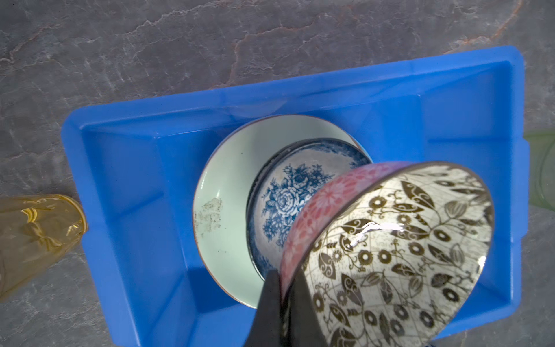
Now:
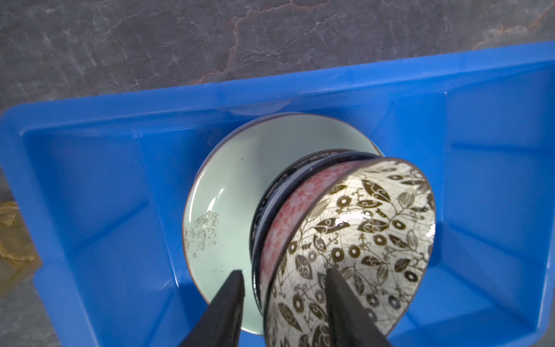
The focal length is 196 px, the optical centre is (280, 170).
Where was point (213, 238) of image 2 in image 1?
[218, 222]
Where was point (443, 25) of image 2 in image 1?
[413, 39]
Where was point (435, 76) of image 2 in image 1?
[391, 79]
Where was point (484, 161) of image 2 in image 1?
[454, 153]
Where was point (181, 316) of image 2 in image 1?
[190, 297]
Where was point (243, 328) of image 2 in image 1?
[244, 302]
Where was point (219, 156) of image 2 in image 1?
[223, 151]
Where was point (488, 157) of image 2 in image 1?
[456, 149]
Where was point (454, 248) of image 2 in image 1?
hidden
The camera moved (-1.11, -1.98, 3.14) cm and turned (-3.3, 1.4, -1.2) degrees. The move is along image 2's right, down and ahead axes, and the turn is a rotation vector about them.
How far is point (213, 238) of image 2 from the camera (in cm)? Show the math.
Same point in image 1: (218, 222)
Lens distortion: small
With the camera's turn undone = (218, 222) rotated by (3.3, -1.4, 1.2) degrees = (213, 209)
Parallax in y = 209 - 238 = -29 px
Pixels from centre = 209 - 170 = 39 px
Depth = (focal length * move down - pixels from centre * move ahead) / parallax = (196 * (-1.98) - 39 * 3.14) / (-29) = (-388.08 - 122.46) / (-29) = -510.54 / (-29) = 17.6 cm
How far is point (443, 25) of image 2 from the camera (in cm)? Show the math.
Same point in image 1: (413, 39)
Lens distortion: small, but non-square pixels can throw off triangulation
Estimated depth ~ 21.7 cm
